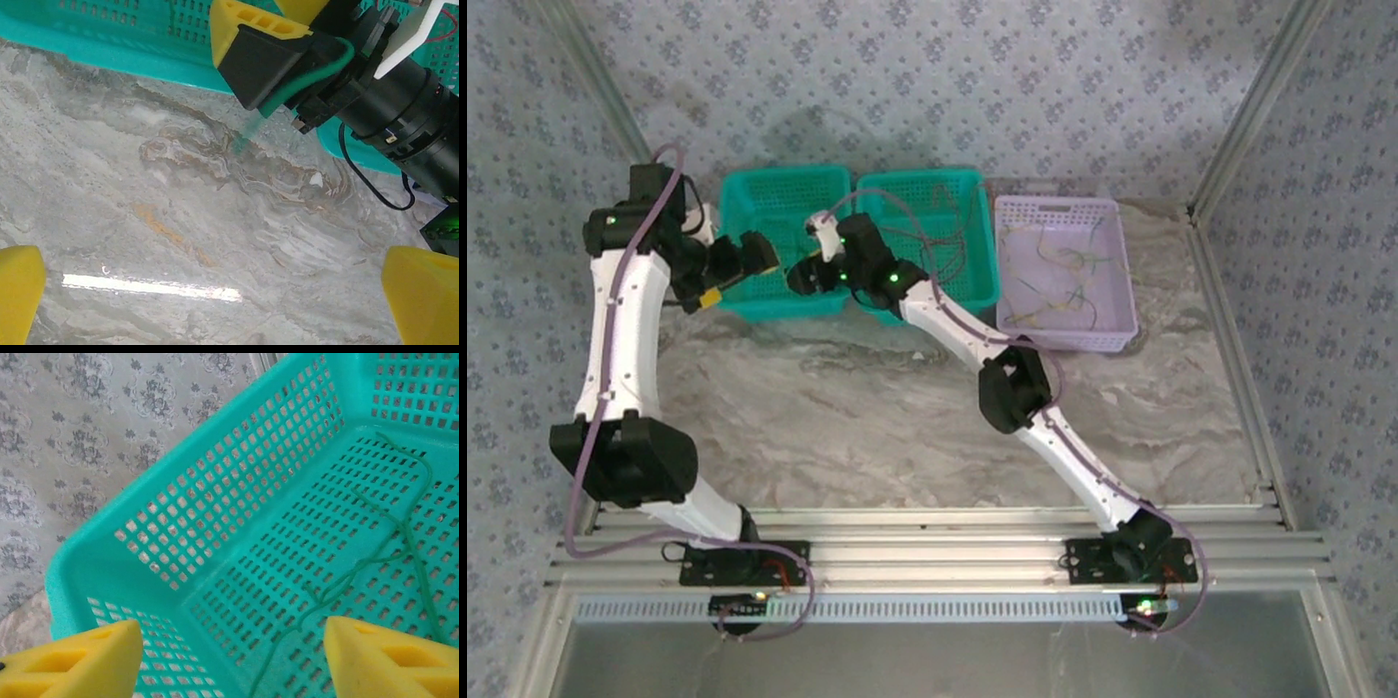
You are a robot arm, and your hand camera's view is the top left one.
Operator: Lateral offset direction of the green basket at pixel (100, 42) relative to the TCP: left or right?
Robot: Left.
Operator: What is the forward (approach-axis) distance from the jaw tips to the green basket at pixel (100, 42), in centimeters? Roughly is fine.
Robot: Approximately 16 cm.
